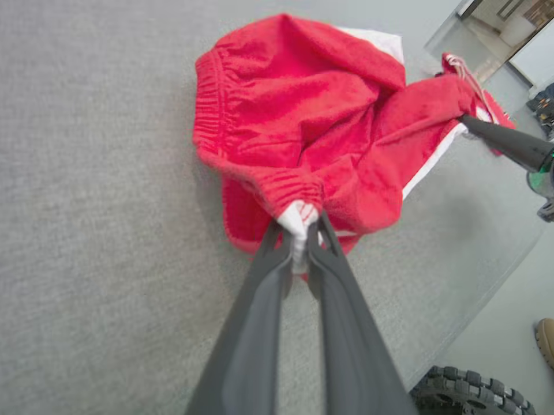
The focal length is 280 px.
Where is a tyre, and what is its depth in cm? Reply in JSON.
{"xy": [465, 394], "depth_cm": 45.4}
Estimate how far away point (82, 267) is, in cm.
12.9
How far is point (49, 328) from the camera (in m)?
0.114
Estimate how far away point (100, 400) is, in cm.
11.3
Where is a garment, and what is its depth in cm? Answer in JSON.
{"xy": [298, 121], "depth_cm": 19.2}
